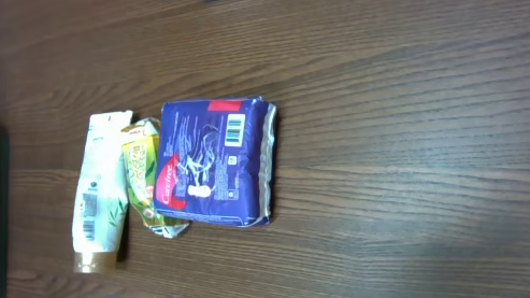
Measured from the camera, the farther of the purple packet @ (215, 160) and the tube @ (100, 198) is the tube.
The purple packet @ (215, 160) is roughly 0.127 m across.
